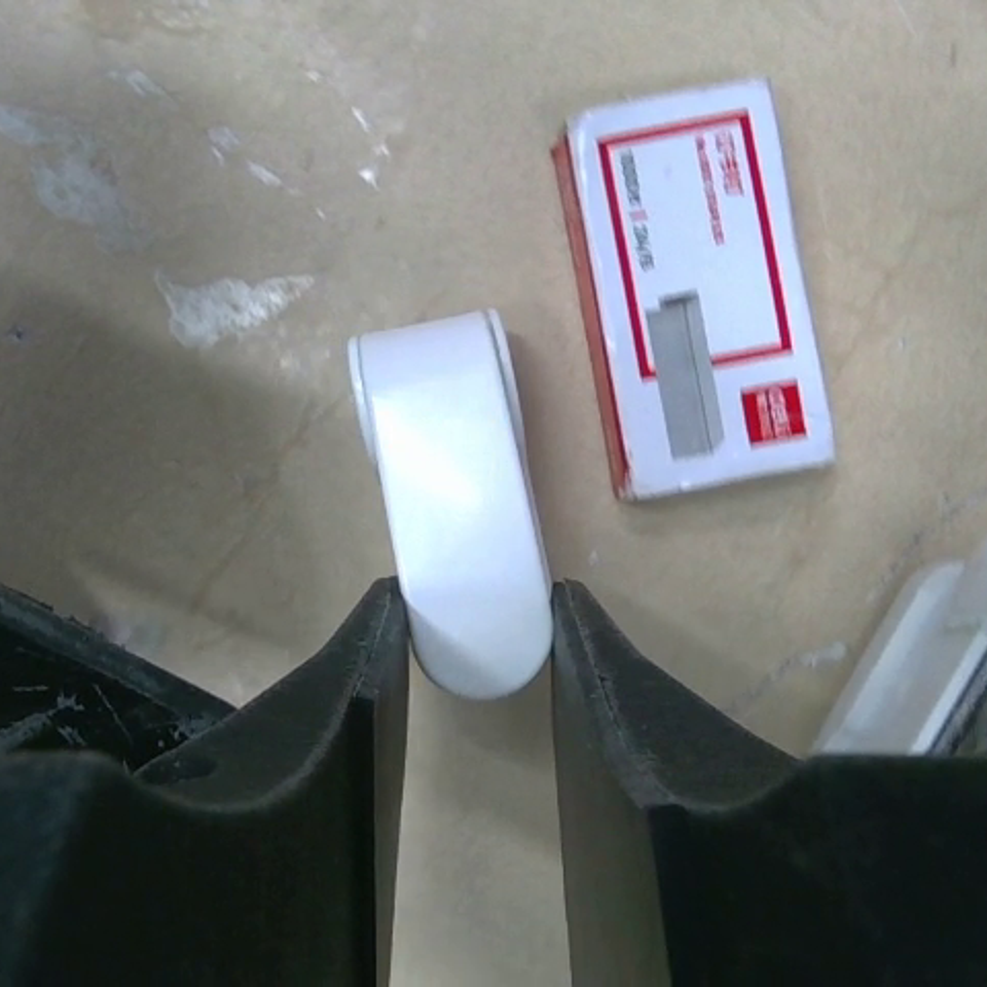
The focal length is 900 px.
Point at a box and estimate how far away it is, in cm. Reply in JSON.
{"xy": [665, 159], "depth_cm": 15.5}
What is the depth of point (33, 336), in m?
0.176
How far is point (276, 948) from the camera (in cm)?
6.0
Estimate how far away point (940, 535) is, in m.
0.171
